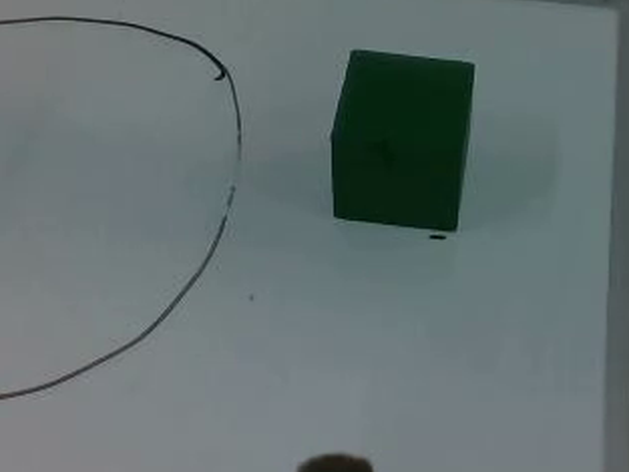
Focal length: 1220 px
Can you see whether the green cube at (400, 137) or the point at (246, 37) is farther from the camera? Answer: The point at (246, 37)
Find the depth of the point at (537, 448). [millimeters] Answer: ~413 millimeters
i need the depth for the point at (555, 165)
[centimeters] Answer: ~49.8 centimeters
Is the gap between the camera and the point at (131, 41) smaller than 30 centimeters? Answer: No
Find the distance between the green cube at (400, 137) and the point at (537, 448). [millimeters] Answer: ~122 millimeters
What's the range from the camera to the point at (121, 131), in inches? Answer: ~20.7 inches
